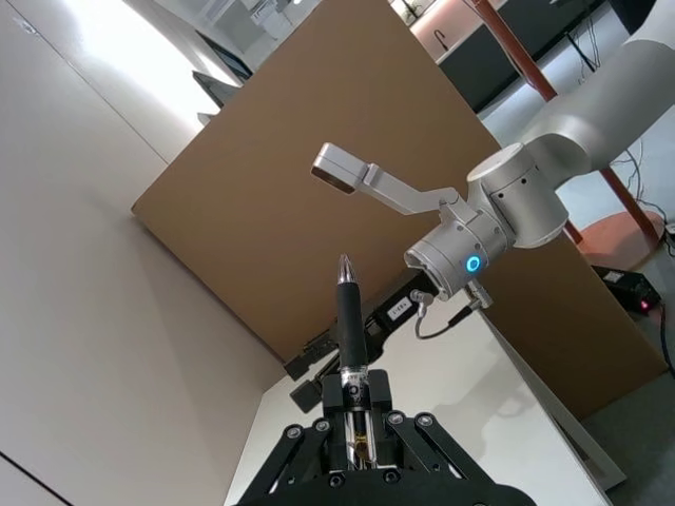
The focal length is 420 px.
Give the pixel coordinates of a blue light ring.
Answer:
(474,265)

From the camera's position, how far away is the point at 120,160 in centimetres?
112.1

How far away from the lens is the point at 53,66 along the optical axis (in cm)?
116.4

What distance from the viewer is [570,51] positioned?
3324 mm

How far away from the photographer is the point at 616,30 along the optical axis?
9.958ft

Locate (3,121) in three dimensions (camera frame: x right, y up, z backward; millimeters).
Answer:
(-684, 255, -839)

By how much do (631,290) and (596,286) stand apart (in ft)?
1.497

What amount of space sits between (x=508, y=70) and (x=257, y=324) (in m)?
3.194

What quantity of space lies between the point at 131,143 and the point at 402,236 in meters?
0.876

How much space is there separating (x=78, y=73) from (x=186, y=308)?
84.6 centimetres

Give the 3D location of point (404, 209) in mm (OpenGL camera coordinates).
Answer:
(57, 33, -362)

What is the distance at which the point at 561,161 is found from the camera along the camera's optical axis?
0.379 meters

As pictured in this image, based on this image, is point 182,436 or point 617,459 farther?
point 617,459

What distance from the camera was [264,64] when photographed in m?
0.802

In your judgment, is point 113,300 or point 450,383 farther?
point 113,300

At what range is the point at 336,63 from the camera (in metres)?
0.788

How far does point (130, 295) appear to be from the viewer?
2.607 ft

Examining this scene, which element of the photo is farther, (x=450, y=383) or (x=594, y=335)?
(x=594, y=335)
